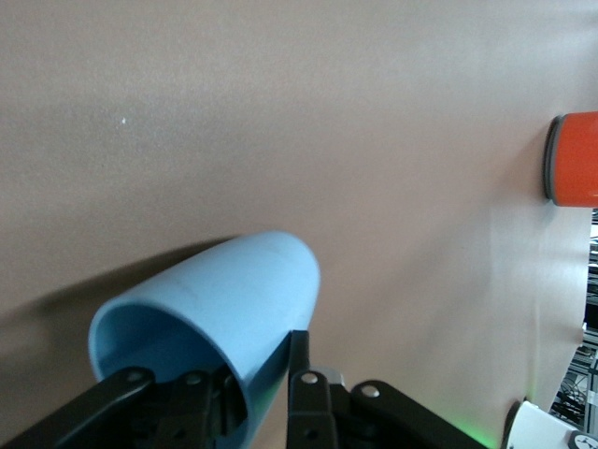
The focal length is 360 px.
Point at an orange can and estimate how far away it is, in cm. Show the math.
Pixel: (572, 142)
Opposite edges: (570, 113), (570, 206)
Size in the image = 206 - 113 = 93 px
Physical size ≈ 16.0 cm
Depth = focal length * physical size / size in the image = 360 * 16.0 / 93 = 61.9 cm
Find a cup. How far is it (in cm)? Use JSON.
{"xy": [227, 306], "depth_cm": 13.4}
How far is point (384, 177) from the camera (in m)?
0.311
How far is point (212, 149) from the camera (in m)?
0.199
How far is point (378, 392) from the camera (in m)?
0.109
